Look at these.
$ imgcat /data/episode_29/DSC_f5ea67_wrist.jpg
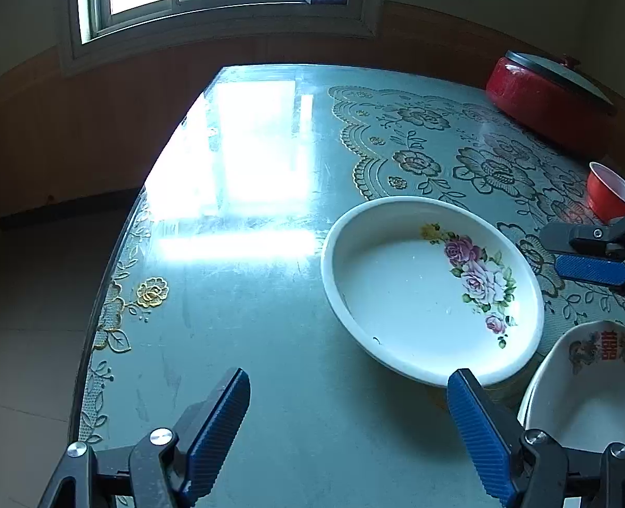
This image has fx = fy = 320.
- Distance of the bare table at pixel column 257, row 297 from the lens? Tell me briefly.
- About 21.4 cm from the camera.
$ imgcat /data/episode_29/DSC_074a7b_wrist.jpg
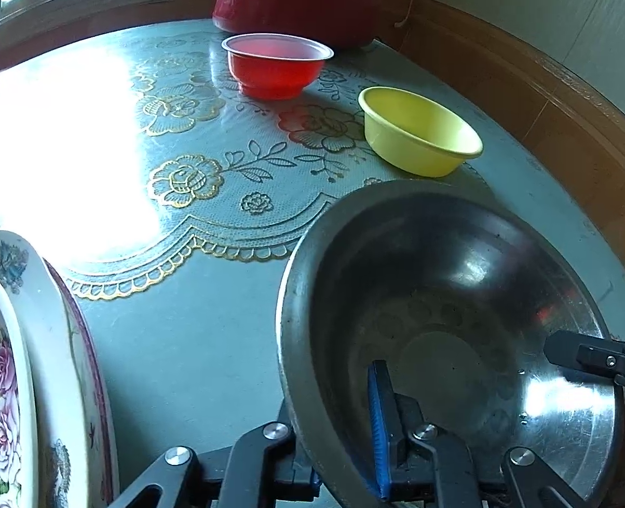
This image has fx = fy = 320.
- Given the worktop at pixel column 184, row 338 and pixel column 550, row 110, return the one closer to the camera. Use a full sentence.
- The nearer one is the worktop at pixel column 184, row 338.
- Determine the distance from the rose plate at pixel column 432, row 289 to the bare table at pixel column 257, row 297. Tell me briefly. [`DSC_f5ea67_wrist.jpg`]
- About 12.1 cm.
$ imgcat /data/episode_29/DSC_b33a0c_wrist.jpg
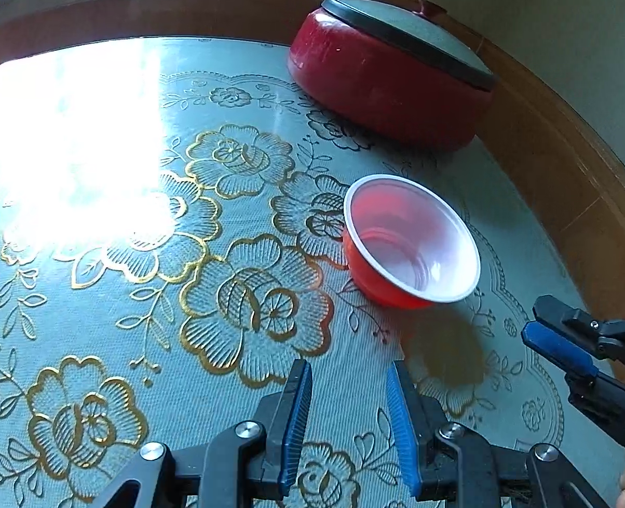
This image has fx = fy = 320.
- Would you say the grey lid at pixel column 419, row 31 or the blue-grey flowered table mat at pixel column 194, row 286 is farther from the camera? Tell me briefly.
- The more distant is the grey lid.
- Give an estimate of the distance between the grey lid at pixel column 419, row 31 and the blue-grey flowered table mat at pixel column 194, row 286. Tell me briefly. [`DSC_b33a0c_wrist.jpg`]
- Best guess: 38.1 cm.
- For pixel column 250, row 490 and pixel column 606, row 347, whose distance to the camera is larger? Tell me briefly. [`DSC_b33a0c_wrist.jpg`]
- My answer is pixel column 606, row 347.
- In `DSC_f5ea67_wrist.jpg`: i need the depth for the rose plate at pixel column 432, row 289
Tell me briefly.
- Roughly 21.1 cm.
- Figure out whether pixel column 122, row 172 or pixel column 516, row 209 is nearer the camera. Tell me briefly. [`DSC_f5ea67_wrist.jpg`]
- It looks like pixel column 516, row 209 is nearer.
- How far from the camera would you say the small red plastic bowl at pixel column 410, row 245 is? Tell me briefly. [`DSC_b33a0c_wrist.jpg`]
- The depth is 27.7 cm.
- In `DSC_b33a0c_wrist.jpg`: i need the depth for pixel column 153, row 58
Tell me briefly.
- I'd estimate 39.0 cm.
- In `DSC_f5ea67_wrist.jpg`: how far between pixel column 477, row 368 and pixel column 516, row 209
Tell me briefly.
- Around 22.9 cm, point to point.
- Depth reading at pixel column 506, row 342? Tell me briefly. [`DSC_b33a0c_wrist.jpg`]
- Roughly 26.4 cm.
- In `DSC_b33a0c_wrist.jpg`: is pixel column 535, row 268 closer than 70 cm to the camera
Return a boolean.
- True
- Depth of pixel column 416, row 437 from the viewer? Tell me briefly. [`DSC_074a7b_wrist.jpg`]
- Approximately 7.0 cm.
